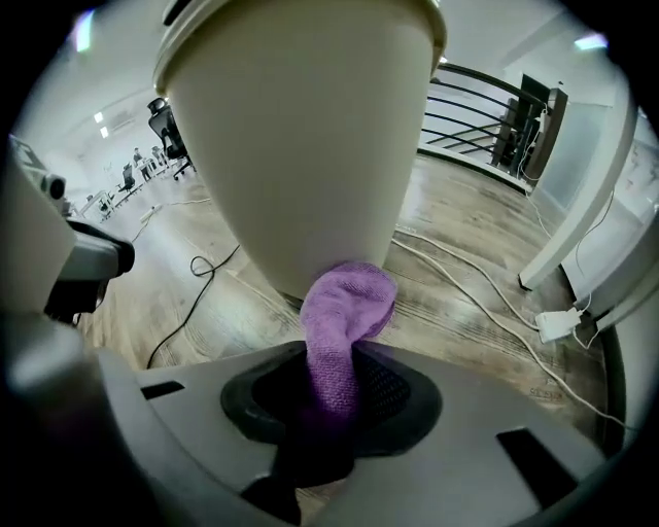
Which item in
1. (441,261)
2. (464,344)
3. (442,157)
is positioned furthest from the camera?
(442,157)

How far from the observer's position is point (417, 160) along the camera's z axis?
111.0cm

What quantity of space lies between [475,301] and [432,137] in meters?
3.251

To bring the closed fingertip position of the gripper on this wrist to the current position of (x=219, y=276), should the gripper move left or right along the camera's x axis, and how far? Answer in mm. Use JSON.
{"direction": "left", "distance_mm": 314}

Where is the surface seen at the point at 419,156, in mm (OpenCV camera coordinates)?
(834, -1046, 1201)

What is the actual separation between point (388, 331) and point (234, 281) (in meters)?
0.392

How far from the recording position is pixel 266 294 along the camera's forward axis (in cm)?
34.5

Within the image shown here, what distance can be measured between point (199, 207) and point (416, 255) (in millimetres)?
1110

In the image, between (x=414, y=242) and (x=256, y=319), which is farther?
(x=414, y=242)

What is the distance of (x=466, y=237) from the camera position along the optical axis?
451 mm

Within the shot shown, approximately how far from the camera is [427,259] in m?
0.390

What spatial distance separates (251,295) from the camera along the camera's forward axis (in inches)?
13.55

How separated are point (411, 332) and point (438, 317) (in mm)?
75

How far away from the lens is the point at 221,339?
0.275 meters

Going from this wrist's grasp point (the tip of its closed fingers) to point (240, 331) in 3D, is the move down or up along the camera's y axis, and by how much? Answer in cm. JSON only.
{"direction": "down", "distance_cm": 8.8}

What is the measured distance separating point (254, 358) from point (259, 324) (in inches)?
10.39

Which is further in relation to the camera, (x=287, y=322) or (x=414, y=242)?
(x=414, y=242)

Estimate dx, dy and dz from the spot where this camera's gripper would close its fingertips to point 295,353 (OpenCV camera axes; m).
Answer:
(-0.015, -0.001, -0.024)

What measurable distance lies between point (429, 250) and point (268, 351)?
1.556ft

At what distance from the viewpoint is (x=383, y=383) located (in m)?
0.066

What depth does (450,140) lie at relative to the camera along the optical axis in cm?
189.5

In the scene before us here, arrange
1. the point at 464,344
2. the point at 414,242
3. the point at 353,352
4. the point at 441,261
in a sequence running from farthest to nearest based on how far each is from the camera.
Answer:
the point at 414,242 > the point at 441,261 > the point at 464,344 > the point at 353,352

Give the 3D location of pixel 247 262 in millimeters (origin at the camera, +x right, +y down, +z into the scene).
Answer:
(-243, -8, 413)

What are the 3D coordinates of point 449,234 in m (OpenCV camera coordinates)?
(0.405, -0.110, 0.461)

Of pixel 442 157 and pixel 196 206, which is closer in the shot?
pixel 196 206

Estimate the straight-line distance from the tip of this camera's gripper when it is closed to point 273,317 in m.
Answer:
0.242

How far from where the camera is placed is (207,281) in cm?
37.6
